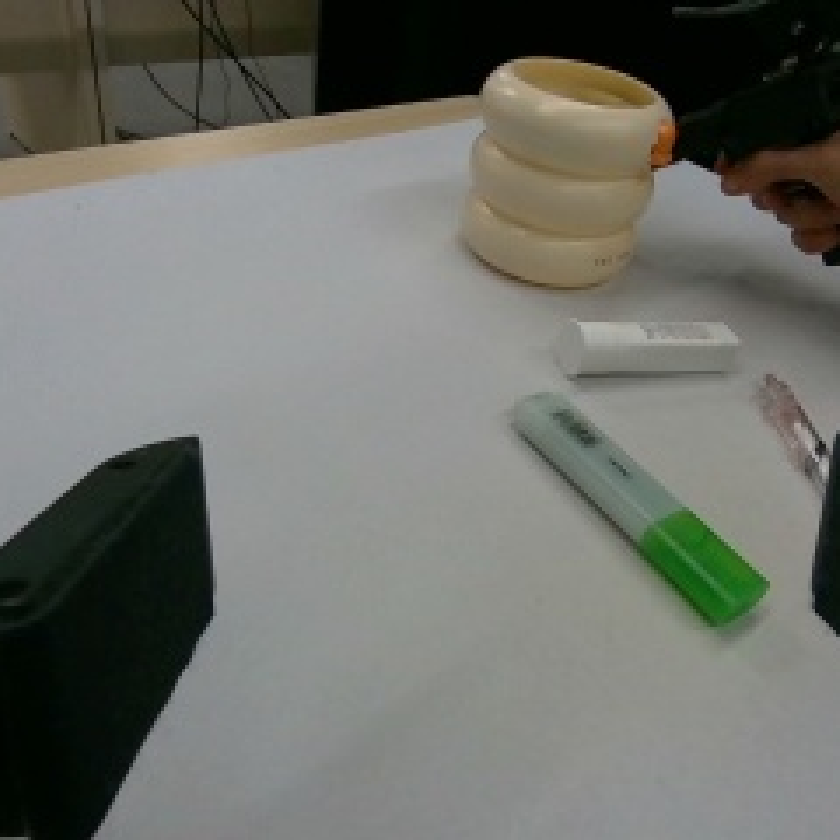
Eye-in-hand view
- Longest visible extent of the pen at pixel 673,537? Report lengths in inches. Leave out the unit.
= 4.6
